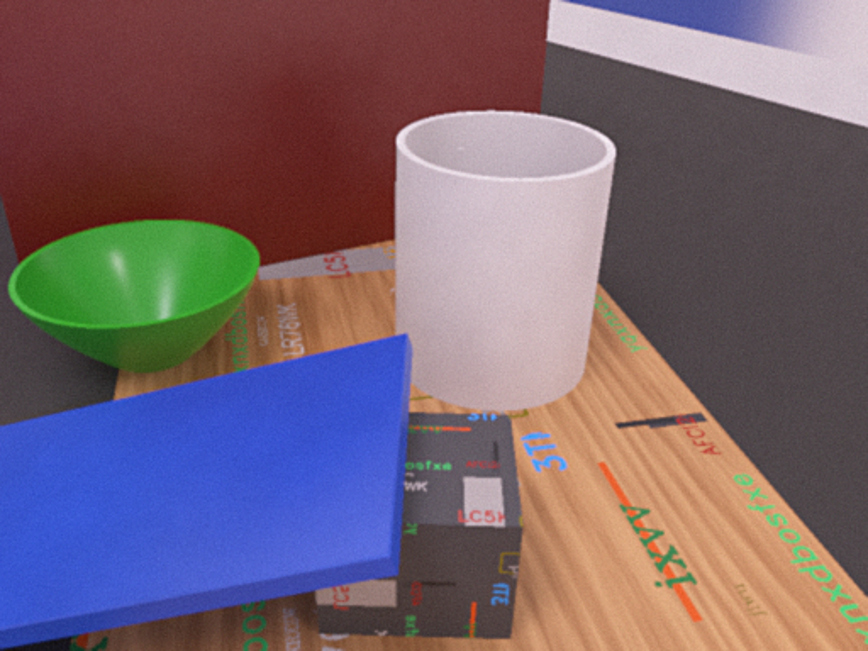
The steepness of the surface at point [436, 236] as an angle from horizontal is 90°.
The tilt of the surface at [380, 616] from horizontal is 90°.
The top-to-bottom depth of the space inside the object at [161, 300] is 3.6 cm.
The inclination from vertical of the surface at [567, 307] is 0°.
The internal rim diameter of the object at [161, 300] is 9.2 cm.
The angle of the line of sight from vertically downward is 59°.
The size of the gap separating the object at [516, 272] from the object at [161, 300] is 5.6 cm.
